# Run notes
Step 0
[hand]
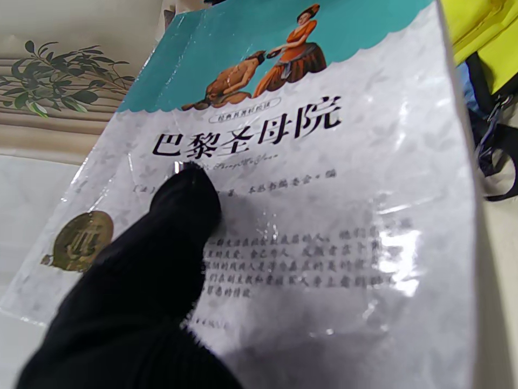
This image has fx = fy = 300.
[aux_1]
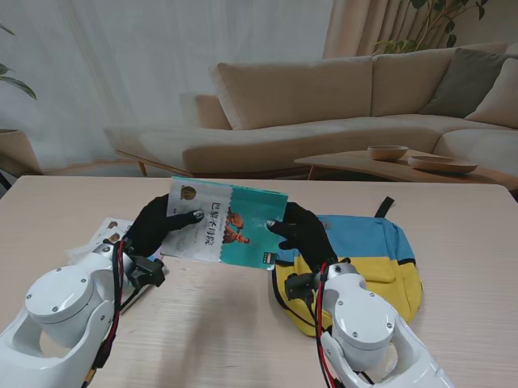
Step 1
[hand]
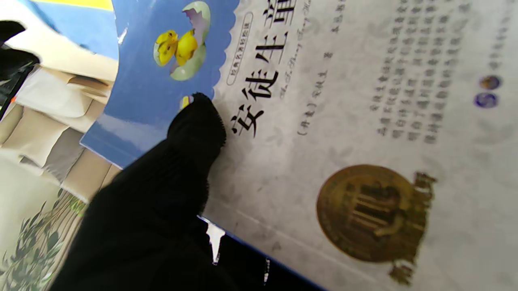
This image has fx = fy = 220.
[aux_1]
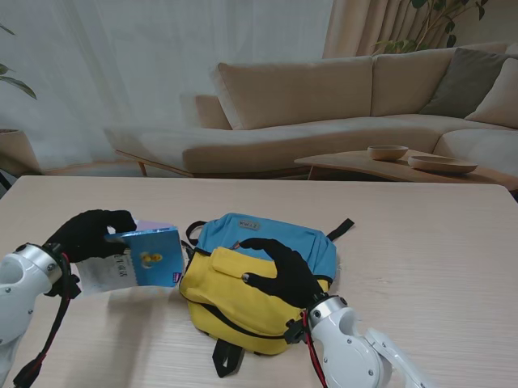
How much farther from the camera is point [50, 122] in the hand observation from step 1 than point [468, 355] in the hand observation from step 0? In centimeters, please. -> 76.8cm
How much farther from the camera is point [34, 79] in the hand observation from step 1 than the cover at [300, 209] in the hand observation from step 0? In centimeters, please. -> 79.3cm
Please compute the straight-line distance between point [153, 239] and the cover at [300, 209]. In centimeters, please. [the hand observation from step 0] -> 4.9cm
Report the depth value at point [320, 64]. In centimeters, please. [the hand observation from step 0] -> 13.7cm
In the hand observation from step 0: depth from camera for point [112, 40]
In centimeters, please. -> 75.8cm
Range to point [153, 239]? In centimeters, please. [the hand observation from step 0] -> 7.5cm
